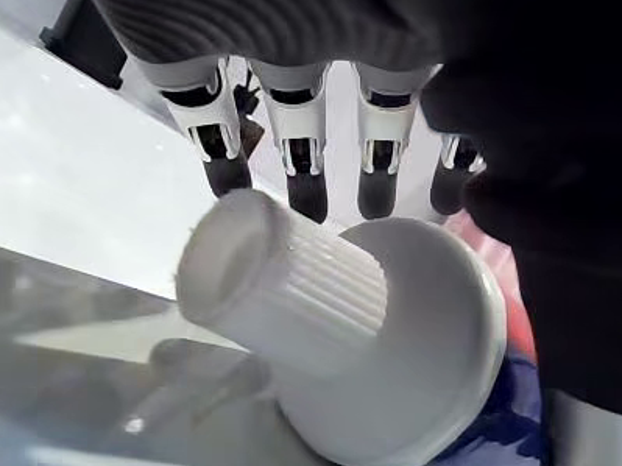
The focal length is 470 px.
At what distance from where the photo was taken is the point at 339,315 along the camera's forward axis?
8.4 cm

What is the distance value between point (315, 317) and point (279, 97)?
0.07 metres

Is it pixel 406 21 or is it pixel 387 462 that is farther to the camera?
pixel 387 462

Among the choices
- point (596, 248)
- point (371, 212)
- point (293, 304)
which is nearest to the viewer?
point (596, 248)

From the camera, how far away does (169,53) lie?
8.1 centimetres

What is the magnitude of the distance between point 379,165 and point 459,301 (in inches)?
2.55

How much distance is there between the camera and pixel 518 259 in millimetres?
58

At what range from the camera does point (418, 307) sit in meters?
0.09

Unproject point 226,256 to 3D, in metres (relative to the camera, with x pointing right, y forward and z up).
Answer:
(-0.013, 0.081, -0.004)

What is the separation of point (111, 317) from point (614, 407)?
10.9cm

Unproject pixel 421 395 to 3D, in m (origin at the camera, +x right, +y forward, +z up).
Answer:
(0.022, 0.090, -0.033)

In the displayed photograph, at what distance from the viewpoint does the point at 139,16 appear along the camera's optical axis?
0.07 meters

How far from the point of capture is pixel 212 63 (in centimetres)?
9.6

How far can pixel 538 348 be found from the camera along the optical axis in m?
0.06

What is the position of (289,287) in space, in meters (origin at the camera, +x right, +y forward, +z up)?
(-0.003, 0.077, -0.009)

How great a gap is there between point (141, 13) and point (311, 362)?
61 mm

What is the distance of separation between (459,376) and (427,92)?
5.7cm

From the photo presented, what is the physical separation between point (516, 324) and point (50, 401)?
0.281 feet

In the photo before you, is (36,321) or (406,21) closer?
(406,21)

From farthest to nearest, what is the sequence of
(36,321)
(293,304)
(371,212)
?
(371,212)
(36,321)
(293,304)

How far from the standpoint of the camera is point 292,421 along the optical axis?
9.8 cm

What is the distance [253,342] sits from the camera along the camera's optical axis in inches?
3.26

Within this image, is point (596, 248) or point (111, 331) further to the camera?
point (111, 331)
